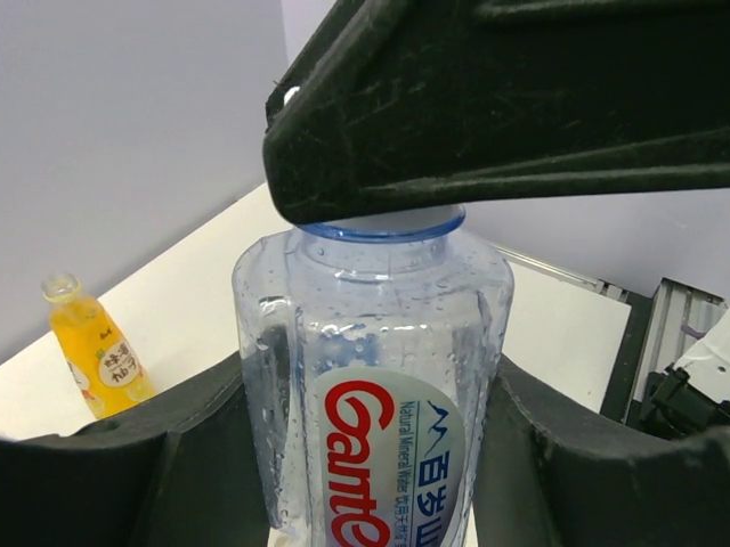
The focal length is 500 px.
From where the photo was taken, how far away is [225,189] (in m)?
0.918

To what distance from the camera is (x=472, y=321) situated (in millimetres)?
83

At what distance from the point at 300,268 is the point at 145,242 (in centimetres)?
80.0

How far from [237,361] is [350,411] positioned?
39 millimetres

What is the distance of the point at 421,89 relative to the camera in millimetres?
64

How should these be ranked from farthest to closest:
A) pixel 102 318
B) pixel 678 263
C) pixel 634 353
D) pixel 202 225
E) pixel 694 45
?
1. pixel 202 225
2. pixel 678 263
3. pixel 634 353
4. pixel 102 318
5. pixel 694 45

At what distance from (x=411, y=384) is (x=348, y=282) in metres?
0.019

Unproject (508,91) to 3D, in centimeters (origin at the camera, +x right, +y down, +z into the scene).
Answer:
(1.9, -2.4, 6.4)

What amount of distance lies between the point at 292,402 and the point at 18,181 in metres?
0.675

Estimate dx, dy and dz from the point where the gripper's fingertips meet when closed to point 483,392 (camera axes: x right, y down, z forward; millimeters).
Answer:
(19, 4, -56)

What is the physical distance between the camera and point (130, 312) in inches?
28.96

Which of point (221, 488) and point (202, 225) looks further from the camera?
point (202, 225)

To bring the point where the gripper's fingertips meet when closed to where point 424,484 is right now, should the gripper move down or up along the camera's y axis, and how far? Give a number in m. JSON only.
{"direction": "down", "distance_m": 0.019}

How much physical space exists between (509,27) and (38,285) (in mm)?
771

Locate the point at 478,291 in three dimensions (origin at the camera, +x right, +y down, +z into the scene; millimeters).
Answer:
(20, 3, 86)

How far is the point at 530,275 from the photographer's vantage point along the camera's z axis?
2.606 feet

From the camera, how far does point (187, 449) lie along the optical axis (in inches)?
2.84

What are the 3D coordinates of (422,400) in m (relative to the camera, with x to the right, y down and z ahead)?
(0.009, 0.021, 0.080)

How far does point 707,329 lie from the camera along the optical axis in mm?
695

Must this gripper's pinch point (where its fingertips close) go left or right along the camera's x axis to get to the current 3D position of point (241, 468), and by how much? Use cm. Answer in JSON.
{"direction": "left", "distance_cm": 2.8}

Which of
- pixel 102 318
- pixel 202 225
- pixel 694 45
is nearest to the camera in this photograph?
pixel 694 45

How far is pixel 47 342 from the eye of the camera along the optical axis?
2.275ft

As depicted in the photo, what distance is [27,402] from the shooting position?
24.56 inches

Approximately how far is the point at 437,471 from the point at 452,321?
0.093ft

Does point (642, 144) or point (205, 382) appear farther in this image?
point (205, 382)

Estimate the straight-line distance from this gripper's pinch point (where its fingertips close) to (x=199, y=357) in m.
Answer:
0.581

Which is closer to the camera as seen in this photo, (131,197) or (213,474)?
(213,474)
